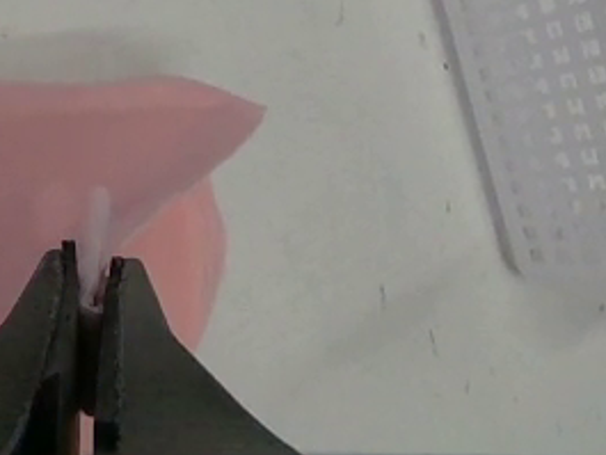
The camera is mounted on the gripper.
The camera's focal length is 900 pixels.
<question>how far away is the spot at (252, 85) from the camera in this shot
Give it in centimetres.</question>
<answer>I'd estimate 33.1 centimetres.</answer>
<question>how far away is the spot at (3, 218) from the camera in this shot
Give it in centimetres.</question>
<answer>I'd estimate 24.8 centimetres.</answer>
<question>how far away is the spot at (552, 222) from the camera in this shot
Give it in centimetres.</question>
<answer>I'd estimate 40.6 centimetres.</answer>
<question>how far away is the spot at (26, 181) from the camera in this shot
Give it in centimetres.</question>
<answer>I'd estimate 25.5 centimetres.</answer>
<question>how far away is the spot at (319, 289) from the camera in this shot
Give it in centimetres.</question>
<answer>I'd estimate 34.7 centimetres.</answer>
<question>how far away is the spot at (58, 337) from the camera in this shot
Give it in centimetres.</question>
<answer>I'd estimate 10.2 centimetres.</answer>
